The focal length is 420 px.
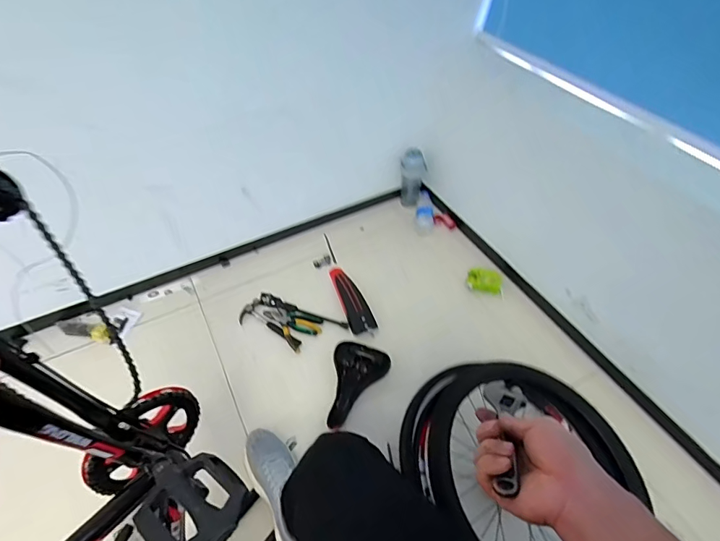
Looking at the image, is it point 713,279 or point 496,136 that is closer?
point 713,279

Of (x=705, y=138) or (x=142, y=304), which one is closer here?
(x=705, y=138)

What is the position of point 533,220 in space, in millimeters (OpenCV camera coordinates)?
(505, -147, 1224)

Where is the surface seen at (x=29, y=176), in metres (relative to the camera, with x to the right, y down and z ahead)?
(-0.819, -0.232, 1.039)

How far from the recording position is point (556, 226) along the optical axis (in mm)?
1167

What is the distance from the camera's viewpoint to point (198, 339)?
49.32 inches

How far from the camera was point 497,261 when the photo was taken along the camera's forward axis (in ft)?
4.634

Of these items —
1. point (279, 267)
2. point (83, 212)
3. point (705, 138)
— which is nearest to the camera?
point (705, 138)

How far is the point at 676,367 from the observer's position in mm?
1004

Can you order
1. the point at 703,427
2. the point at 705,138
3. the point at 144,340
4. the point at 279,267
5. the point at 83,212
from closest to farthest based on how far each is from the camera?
the point at 705,138 → the point at 703,427 → the point at 83,212 → the point at 144,340 → the point at 279,267

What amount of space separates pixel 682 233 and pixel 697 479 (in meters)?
0.615

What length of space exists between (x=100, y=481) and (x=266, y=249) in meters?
0.991

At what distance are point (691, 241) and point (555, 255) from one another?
0.374m

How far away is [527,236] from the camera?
1270 millimetres

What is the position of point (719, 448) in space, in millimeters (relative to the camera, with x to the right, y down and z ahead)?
(830, 409, 968)

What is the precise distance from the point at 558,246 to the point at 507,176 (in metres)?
0.245

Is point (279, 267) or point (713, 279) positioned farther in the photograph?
point (279, 267)

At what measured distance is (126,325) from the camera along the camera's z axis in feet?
4.238

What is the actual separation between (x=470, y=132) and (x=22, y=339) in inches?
57.58

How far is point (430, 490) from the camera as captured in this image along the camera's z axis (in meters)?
0.834

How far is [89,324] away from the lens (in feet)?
4.162

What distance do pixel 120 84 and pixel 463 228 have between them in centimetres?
113.6

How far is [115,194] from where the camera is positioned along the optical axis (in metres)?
1.165
